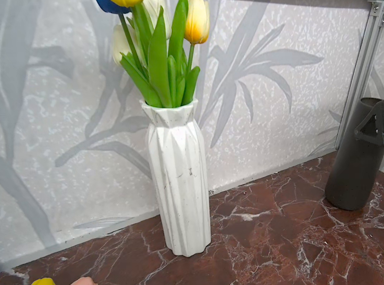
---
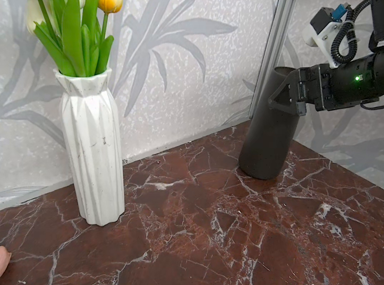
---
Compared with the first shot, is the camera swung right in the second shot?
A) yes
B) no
A)
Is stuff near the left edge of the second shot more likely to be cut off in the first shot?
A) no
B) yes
A)
